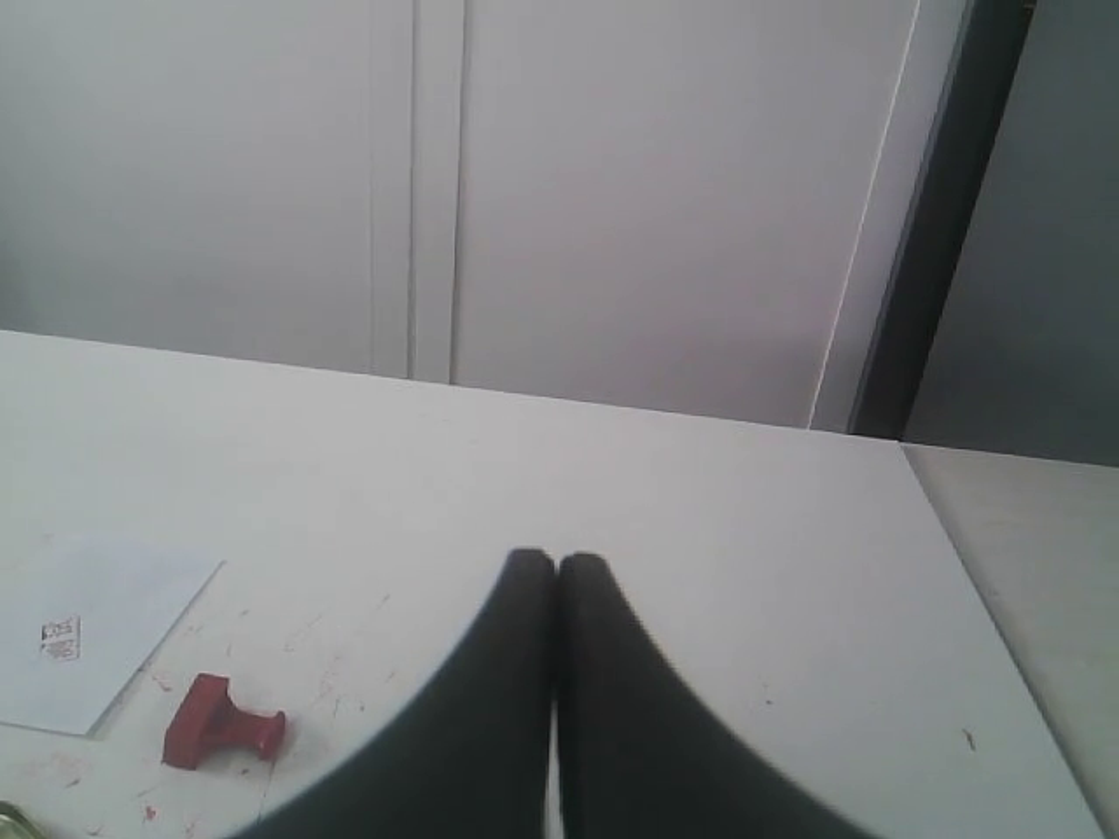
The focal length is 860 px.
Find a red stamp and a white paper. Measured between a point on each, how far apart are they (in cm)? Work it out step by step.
Red stamp: at (219, 724), depth ≈ 44.8 cm
White paper: at (88, 652), depth ≈ 50.3 cm
Difference across the image ≈ 9.9 cm
Depth difference = 50.3 − 44.8 = 5.5 cm
Distance = √(difference across the image² + depth difference²) = √(9.9² + 5.5²) = 11.3 cm
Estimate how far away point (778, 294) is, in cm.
112.4
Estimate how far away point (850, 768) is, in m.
0.472
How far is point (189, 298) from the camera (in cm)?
122.4
